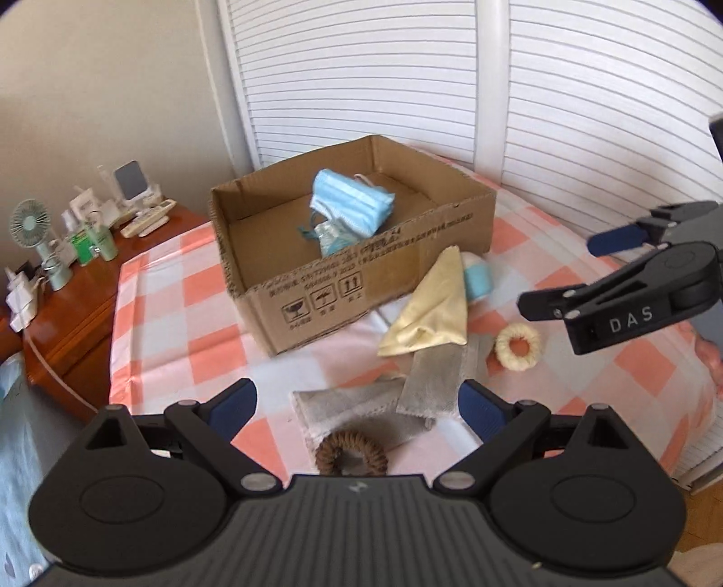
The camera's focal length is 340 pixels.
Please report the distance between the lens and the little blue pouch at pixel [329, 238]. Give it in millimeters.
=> 317
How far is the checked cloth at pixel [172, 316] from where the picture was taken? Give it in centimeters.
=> 32.4
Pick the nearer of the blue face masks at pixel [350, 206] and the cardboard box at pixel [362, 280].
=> cardboard box
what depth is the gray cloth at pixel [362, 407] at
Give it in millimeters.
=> 213
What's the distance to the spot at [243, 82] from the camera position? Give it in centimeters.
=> 75.6
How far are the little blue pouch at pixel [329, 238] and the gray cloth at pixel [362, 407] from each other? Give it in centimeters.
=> 16.9
